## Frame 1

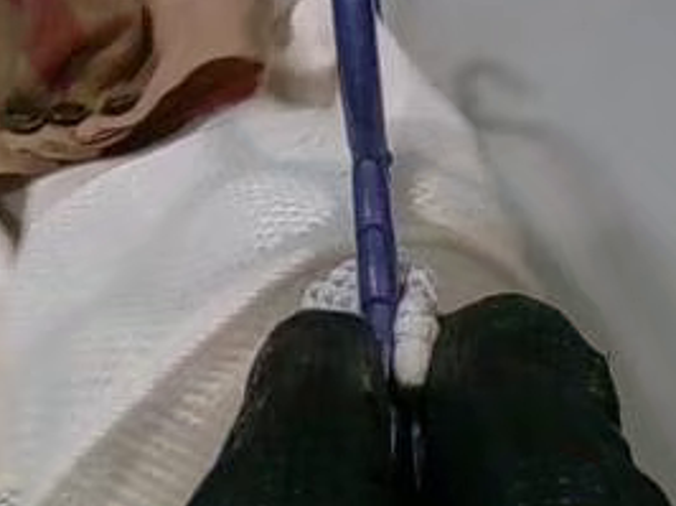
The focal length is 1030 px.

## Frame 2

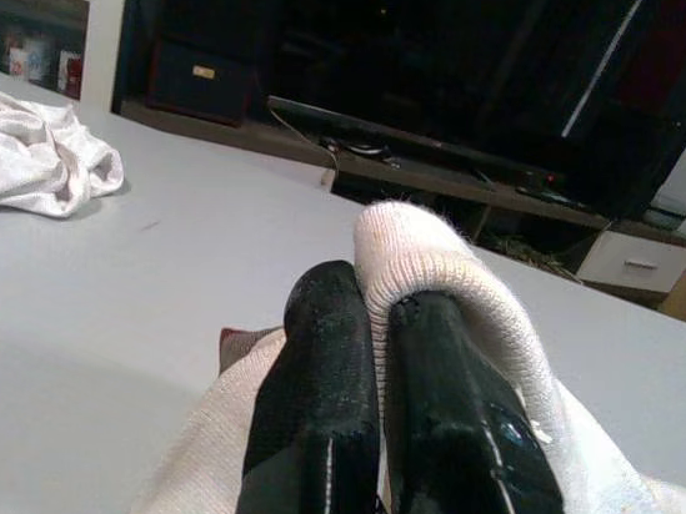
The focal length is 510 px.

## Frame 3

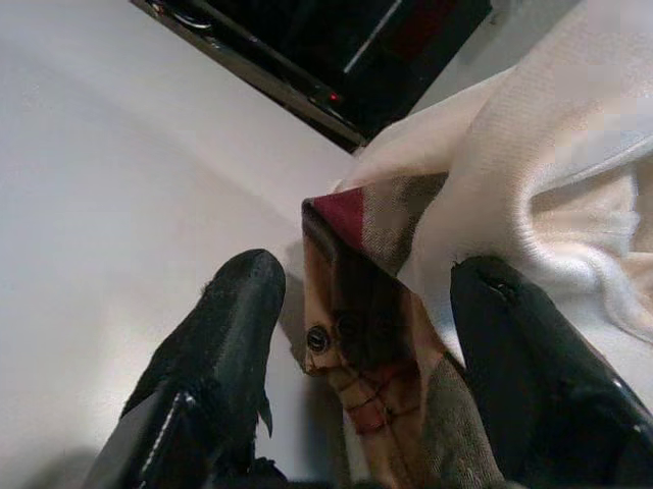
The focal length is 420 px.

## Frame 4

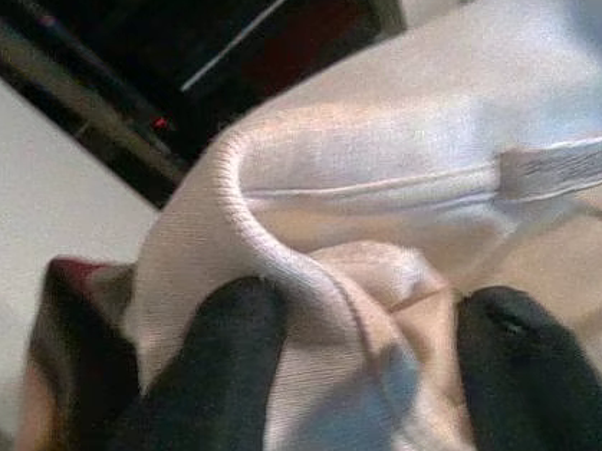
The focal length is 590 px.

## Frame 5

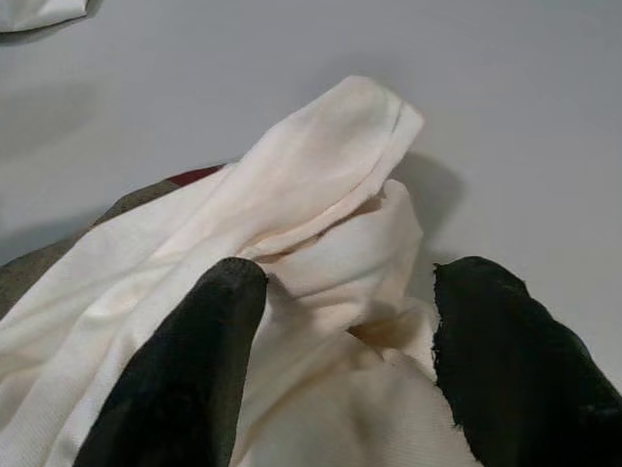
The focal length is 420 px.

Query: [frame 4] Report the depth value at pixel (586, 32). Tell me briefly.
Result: Somewhere near 130 mm.
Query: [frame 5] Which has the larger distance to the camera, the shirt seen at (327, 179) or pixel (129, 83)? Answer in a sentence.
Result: It would be pixel (129, 83).
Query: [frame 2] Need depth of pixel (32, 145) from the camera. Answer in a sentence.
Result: The camera is 403 mm from pixel (32, 145).
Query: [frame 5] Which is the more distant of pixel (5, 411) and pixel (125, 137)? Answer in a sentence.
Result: Pixel (125, 137) lies farther out.
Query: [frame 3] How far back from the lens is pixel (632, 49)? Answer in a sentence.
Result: I'd say 86 mm.
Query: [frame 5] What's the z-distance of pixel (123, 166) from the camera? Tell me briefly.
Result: Estimated at 243 mm.
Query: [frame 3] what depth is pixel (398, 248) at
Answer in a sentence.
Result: The depth is 129 mm.
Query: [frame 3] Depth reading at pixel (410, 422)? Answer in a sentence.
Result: The camera is 142 mm from pixel (410, 422).
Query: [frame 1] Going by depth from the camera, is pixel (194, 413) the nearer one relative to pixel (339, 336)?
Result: no
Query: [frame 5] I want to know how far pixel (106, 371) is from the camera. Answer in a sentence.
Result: I'd say 123 mm.
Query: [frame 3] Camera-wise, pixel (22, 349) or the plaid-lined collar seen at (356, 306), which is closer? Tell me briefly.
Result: Going with pixel (22, 349).
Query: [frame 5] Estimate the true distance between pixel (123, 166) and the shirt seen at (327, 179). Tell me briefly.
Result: About 153 mm, straight-line.
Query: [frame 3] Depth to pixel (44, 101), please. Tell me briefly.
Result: Looks like 216 mm.
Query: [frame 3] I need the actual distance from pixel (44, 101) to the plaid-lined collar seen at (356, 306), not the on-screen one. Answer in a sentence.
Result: It's about 198 mm.
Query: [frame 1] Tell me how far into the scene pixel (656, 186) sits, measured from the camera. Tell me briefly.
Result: About 290 mm.
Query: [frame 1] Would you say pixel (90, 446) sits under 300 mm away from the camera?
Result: yes
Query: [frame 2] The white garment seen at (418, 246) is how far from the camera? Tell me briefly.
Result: 84 mm or so.
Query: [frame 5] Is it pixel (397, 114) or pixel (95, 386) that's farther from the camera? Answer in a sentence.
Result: I'd go with pixel (397, 114).
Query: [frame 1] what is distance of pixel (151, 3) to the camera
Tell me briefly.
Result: Approximately 283 mm.
